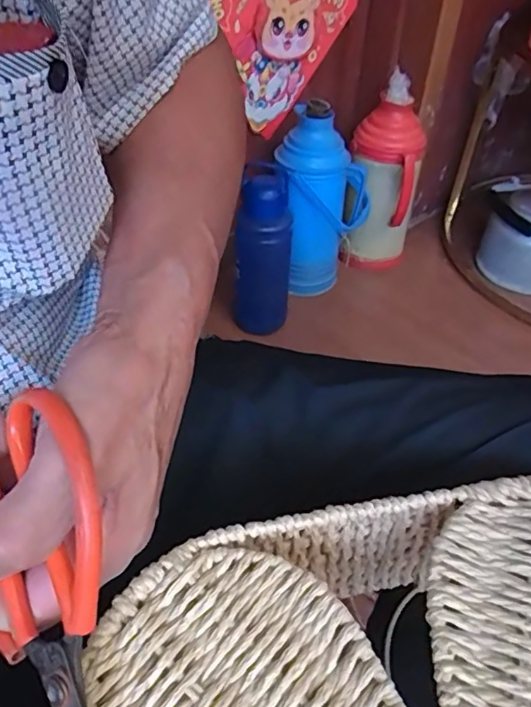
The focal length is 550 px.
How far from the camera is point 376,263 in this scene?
4.234 ft

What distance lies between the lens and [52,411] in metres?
0.203

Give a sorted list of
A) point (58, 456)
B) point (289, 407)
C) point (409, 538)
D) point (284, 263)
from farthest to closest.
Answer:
1. point (284, 263)
2. point (289, 407)
3. point (409, 538)
4. point (58, 456)

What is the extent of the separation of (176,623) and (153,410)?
0.313 feet

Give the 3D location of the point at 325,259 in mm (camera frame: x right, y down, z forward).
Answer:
(125, -195, 1143)

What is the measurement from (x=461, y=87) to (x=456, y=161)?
6.36 inches

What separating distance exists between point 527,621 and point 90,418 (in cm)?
20.6

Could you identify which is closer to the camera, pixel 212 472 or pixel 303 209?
pixel 212 472

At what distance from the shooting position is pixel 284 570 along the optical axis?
256mm

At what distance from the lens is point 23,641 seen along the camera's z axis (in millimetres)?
215

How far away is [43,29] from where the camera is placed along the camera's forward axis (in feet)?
0.735

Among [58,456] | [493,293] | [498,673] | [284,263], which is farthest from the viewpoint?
[493,293]

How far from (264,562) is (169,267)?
14.4cm

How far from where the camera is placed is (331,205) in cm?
103.8

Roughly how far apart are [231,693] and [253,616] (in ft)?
0.101

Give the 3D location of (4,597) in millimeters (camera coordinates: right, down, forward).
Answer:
(-104, 98, 220)

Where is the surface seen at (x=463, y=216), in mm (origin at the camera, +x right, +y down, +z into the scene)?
(513, -355, 1426)

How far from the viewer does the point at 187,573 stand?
0.252m

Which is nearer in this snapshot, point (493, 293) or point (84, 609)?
point (84, 609)

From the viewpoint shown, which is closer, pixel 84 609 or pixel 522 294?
pixel 84 609

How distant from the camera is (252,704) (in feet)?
0.727

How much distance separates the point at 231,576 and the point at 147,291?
13.6cm

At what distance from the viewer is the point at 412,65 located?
1.105m
